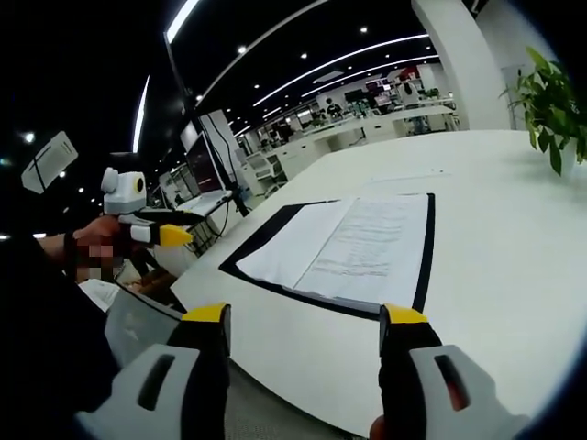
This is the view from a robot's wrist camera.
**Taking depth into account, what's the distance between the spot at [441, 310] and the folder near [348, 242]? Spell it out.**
Eight inches.

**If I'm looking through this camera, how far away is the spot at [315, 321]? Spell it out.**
Ten inches.

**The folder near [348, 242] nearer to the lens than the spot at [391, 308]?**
No.

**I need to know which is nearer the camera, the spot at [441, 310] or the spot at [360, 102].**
The spot at [441, 310].

